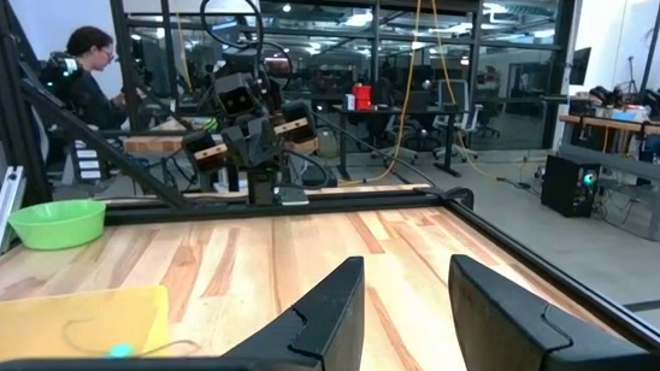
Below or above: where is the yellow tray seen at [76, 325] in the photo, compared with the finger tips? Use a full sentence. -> The yellow tray seen at [76, 325] appears below the finger tips in the photo.
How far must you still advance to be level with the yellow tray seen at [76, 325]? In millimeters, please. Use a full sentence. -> Moving straight along its axis, the tool tip reaches the level of the yellow tray seen at [76, 325] after 179 millimeters.
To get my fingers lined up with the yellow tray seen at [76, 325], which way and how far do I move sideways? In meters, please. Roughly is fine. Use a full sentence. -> To line the gripper up with the yellow tray seen at [76, 325], it needs to move 0.27 meters to the left.
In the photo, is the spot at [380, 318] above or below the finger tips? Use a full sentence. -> In the photo, the spot at [380, 318] is below the finger tips.
